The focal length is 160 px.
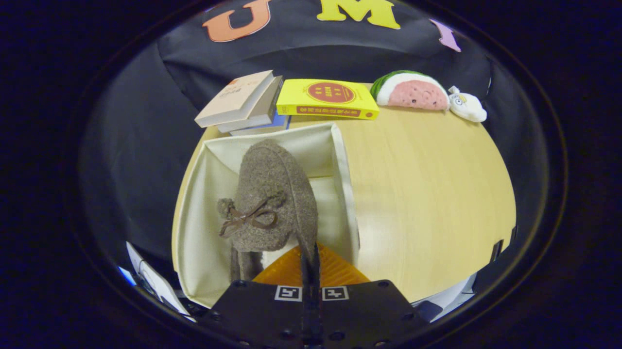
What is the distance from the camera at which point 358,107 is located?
13.51 inches

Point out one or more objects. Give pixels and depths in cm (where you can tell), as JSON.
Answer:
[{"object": "small white plush", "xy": [467, 108]}, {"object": "grey-brown fuzzy shoe", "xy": [272, 193]}, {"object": "yellow book", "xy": [328, 100], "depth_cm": 35.1}, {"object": "open cream fabric storage box", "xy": [204, 228], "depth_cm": 15.7}, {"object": "wooden table", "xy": [428, 193], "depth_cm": 26.5}, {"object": "watermelon plush", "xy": [413, 92], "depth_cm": 32.0}]

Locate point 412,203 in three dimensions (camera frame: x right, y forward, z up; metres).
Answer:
(0.189, 0.260, -0.058)

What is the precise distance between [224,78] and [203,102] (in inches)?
8.34

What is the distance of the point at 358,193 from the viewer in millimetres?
281

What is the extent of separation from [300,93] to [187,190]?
1.212 ft

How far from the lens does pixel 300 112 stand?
1.177 ft

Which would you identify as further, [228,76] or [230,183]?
[228,76]

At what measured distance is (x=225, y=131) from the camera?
35.5cm

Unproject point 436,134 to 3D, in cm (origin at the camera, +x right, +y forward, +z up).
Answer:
(35.4, 34.1, 14.4)

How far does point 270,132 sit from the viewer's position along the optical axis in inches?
14.49

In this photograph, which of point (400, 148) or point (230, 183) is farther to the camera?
point (400, 148)

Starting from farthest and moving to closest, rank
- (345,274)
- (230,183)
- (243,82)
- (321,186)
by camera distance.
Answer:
(243,82)
(321,186)
(230,183)
(345,274)

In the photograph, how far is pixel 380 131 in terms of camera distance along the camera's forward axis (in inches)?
14.15

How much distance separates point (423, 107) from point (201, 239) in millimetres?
638

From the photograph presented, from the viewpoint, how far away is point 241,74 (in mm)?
492

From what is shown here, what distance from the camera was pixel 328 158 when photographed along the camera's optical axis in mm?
221

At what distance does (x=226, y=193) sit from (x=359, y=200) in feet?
0.750
